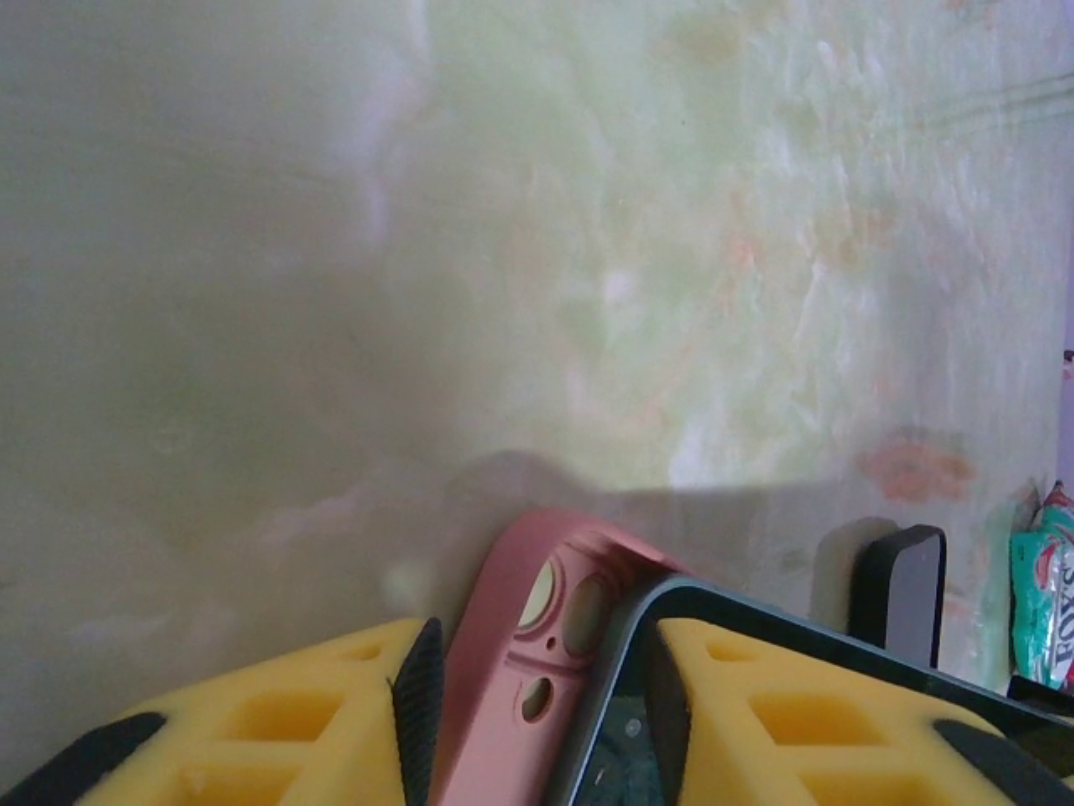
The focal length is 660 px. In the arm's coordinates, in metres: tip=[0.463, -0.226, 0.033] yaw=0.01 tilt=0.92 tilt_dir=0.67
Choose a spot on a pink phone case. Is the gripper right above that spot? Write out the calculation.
Pink phone case: pixel (512, 675)
Spot straight below the gripper: (493, 592)
Error right in the picture ≈ 0.008 m
Error up in the picture ≈ -0.016 m
Picture right, in the arm's axes = (cos(yaw), sin(yaw)) = (cos(0.01), sin(0.01)) = (1.000, 0.010)
Picture up, in the arm's axes = (-sin(yaw), cos(yaw)) = (-0.010, 1.000)
Move = error right × picture right + error up × picture up = 0.008 × (1.000, 0.010) + (-0.016) × (-0.010, 1.000) = (0.008, -0.016) m
Target = tip + move = (0.463, -0.226) + (0.008, -0.016) = (0.471, -0.242) m
Length of the move = √(0.008² + (-0.016)²) = 0.018 m
Lined up (within 0.02 m)? 0.018 < 0.02, so yes
